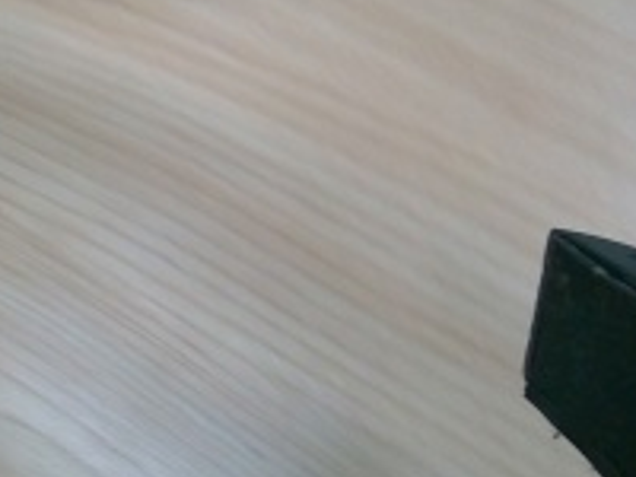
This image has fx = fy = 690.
What's the distance to the surface at 456,414 from the camera position, in mm? 144 millimeters
Where along the depth axis is the surface at 596,430, counting from the camera, in mm? 93 millimeters
Is the separation between the surface at 341,319 and the camera under 400 millimeters? yes
